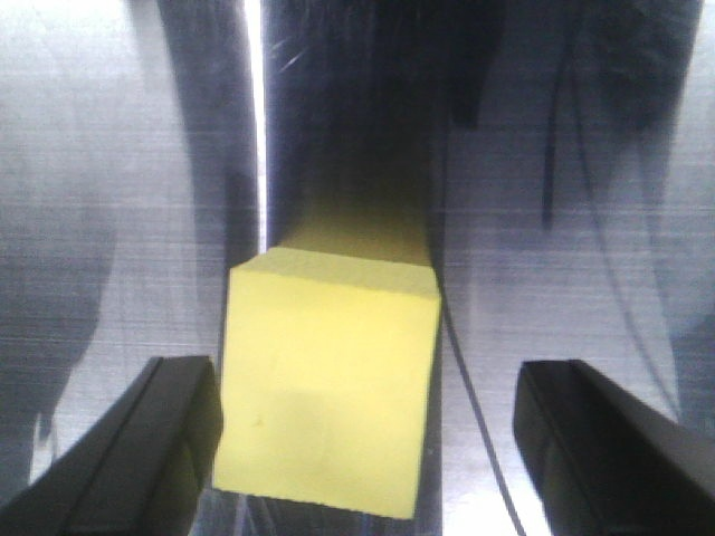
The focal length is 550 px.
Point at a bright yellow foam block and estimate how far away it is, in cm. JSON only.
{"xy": [329, 351], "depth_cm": 14.5}
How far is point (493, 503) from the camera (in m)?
0.209
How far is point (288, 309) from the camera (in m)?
0.144
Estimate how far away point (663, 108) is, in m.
0.183
